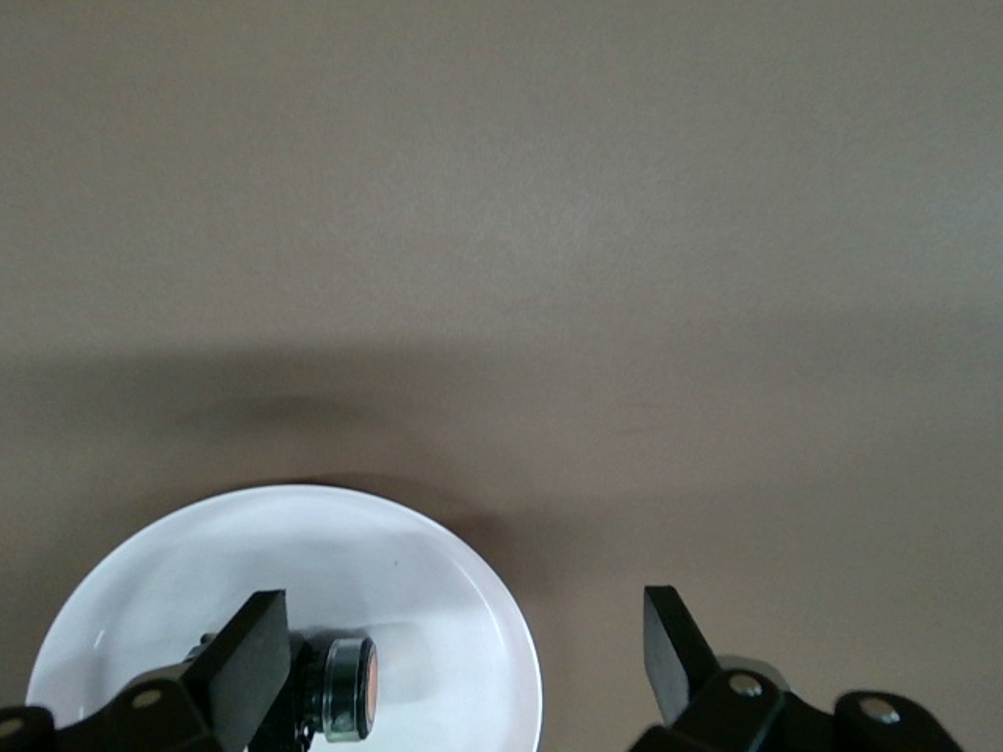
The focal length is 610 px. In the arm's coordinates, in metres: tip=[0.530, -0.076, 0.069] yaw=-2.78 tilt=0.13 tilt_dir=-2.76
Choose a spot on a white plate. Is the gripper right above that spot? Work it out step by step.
White plate: pixel (361, 564)
Going straight down, the gripper lands at: (451, 507)
Gap right in the picture ≈ -0.035 m
Gap up in the picture ≈ -0.020 m
Picture right, in the arm's axes = (cos(yaw), sin(yaw)) = (cos(-2.78), sin(-2.78)) = (-0.935, -0.354)
Picture up, in the arm's axes = (-sin(yaw), cos(yaw)) = (0.354, -0.935)
Move = gap right * picture right + gap up * picture up = -0.035 * (-0.935, -0.354) + (-0.020) * (0.354, -0.935) = (0.026, 0.031) m
Goal = tip + move = (0.530, -0.076) + (0.026, 0.031) = (0.556, -0.045) m
Length of the move = sqrt(0.026^2 + 0.031^2) = 0.040 m
Lined up (within 0.02 m)? 0.040 >= 0.02, so no
